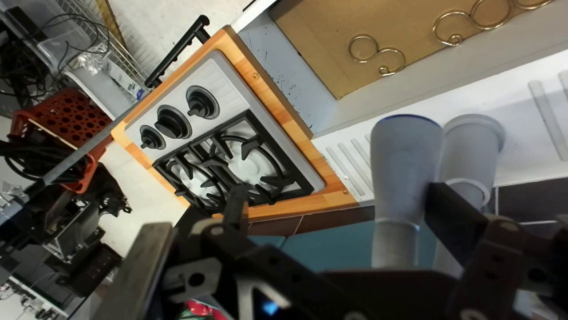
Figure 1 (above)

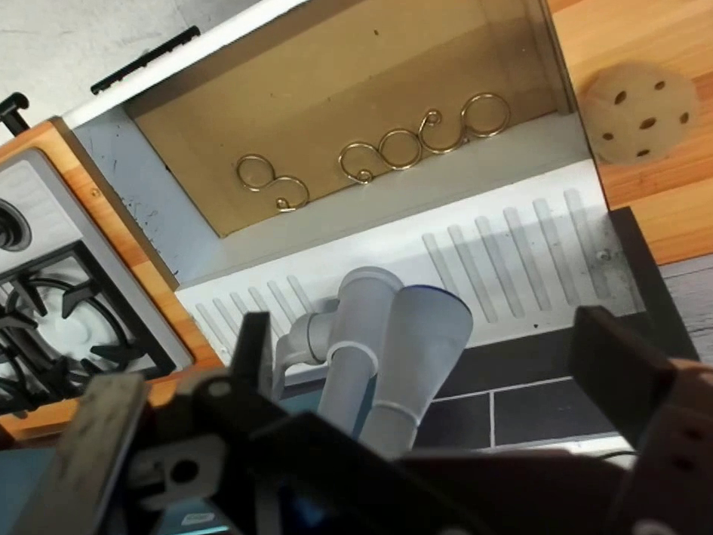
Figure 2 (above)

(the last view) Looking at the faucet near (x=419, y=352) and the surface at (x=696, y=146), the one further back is the surface at (x=696, y=146).
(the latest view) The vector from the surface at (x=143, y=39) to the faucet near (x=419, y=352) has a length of 36.2 inches.
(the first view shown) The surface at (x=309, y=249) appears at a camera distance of 15.9 inches.
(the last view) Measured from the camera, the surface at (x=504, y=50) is 16.3 inches away.
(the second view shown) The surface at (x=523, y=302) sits 15.9 inches from the camera.
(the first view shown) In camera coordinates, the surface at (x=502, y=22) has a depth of 13.1 inches.
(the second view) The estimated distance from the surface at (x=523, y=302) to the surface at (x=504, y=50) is 7.3 inches.
